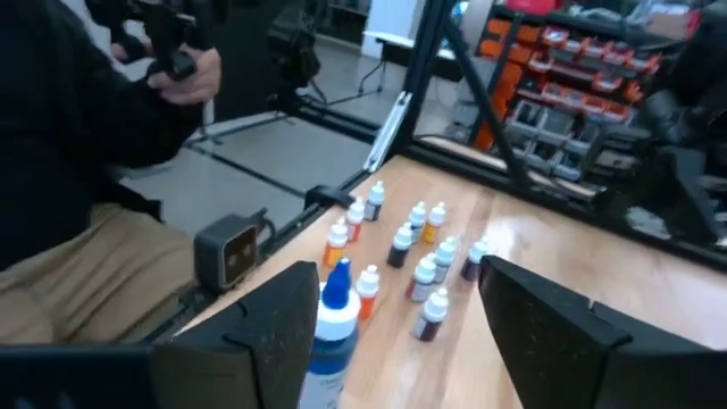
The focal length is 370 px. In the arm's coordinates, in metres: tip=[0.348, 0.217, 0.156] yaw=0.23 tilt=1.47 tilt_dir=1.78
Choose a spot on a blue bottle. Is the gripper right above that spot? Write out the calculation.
Blue bottle: at (339, 305)
Going straight down, the gripper lands: below the picture
Gap right in the picture ~ -0.012 m
Gap up in the picture ~ 0.049 m
Picture right, in the arm's axes = (cos(yaw), sin(yaw)) = (cos(0.23), sin(0.23)) = (0.974, 0.228)
Picture up, in the arm's axes = (-sin(yaw), cos(yaw)) = (-0.228, 0.974)
Move = gap right * picture right + gap up * picture up = -0.012 * (0.974, 0.228) + 0.049 * (-0.228, 0.974) = (-0.023, 0.045) m
Goal = tip + move = (0.348, 0.217) + (-0.023, 0.045) = (0.325, 0.262) m
Length of the move = sqrt((-0.023)**2 + 0.045**2) = 0.051 m
Lined up (within 0.02 m)? 0.051 >= 0.02, so no
